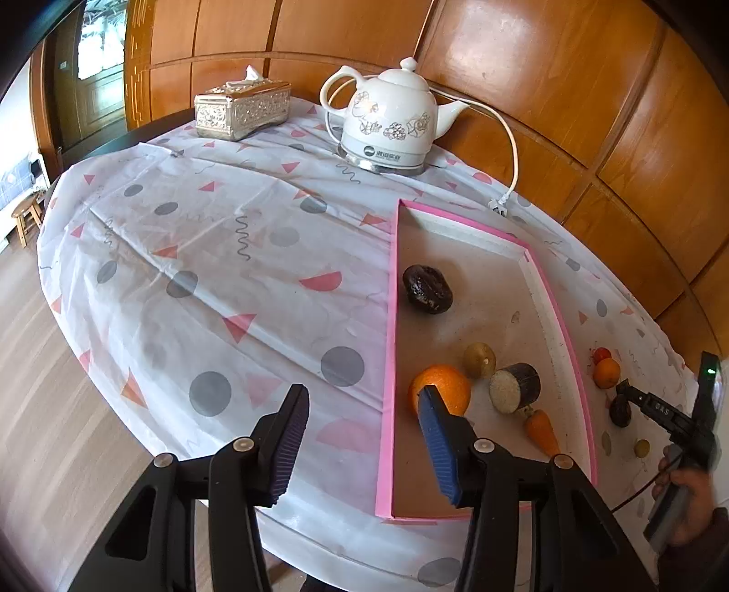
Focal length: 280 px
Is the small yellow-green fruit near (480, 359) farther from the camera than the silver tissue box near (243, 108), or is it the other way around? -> The silver tissue box.
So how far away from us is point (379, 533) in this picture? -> That's 133 mm.
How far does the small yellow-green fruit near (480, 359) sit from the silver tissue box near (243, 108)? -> About 516 mm, straight-line.
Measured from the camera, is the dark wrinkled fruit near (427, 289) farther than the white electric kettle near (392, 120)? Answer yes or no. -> No
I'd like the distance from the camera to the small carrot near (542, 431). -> Looks like 172 mm.
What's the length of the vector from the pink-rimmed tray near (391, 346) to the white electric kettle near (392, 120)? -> Looks like 330 mm.
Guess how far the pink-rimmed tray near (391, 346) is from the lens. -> Its depth is about 185 mm.
